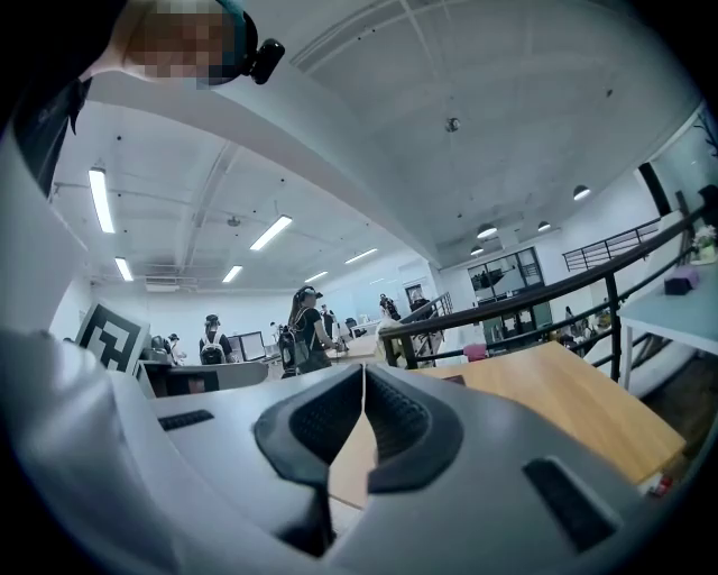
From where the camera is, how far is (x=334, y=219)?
169.64 inches

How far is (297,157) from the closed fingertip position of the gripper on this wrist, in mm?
1197

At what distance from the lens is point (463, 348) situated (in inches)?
35.21

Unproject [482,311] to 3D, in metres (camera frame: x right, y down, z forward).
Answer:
(0.675, 0.160, 0.841)

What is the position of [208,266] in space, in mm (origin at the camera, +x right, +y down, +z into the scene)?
(-5054, -545, 4353)

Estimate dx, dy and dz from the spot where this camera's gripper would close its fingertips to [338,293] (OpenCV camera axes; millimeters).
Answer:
(-971, 334, 6291)

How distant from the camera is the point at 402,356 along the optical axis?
49.45 inches

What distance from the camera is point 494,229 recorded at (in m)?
3.237

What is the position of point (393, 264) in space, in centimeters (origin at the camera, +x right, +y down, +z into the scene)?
(100.8, -65.6, 575.4)

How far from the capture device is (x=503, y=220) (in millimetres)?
4735

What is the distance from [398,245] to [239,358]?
5320mm

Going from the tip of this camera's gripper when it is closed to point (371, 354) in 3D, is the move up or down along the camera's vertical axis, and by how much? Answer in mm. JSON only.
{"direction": "down", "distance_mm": 618}

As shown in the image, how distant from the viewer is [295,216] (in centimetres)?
371.3

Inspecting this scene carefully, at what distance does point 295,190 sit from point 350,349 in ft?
9.955

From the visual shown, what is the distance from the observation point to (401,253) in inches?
224.21

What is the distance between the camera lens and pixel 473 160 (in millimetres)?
2590

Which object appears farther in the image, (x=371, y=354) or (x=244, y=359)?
(x=244, y=359)

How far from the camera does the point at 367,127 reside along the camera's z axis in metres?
1.861

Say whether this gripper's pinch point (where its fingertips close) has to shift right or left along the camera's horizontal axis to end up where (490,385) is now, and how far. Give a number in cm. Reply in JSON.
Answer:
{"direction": "right", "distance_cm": 50.9}

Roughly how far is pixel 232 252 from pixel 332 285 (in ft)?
11.963

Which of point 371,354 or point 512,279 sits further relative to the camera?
point 512,279

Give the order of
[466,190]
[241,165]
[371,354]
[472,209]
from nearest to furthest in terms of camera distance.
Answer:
1. [371,354]
2. [241,165]
3. [466,190]
4. [472,209]

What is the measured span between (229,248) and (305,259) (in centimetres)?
270.7

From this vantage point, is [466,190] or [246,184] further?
[466,190]

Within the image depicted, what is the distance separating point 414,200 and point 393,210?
221.1 centimetres

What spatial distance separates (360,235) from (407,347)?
4913 millimetres

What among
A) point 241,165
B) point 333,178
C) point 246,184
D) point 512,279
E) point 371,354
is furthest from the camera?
point 512,279
